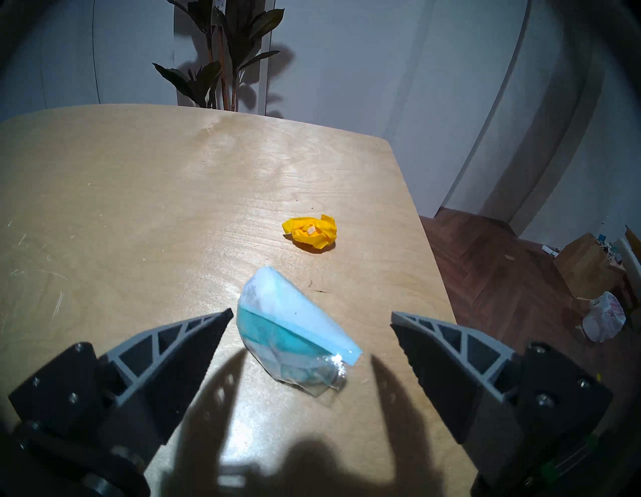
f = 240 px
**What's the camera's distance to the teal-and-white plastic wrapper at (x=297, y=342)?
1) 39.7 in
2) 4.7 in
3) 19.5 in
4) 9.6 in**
2

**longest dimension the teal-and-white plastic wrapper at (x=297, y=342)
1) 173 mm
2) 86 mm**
2

